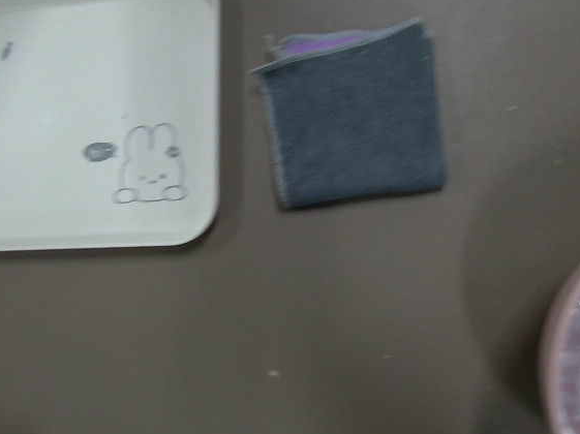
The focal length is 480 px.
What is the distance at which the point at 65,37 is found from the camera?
410mm

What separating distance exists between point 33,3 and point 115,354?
31.1 cm

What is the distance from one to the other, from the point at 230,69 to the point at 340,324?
21.8 cm

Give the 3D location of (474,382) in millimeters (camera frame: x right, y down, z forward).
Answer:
(128, 116, 332)

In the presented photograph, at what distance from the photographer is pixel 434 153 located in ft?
1.130

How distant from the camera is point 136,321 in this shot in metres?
0.374

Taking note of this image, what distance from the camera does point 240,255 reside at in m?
0.367

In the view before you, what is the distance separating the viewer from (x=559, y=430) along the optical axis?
0.769 ft

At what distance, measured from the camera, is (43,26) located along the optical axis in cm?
41.5

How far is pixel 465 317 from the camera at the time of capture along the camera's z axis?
1.109ft

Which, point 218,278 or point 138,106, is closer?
point 218,278

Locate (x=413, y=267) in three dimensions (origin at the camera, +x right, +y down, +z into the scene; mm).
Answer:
(89, 37, 347)

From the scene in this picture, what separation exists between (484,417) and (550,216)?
5.83 inches

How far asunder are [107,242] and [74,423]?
144 mm

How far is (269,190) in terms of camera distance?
37.0 centimetres

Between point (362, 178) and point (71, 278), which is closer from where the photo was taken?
point (362, 178)

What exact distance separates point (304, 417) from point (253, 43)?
0.955ft

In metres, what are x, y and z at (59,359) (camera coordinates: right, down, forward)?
(-0.185, 0.114, 0.380)

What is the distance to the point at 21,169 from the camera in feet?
1.321

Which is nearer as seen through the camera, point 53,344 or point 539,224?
point 539,224

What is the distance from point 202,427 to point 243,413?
0.034 meters
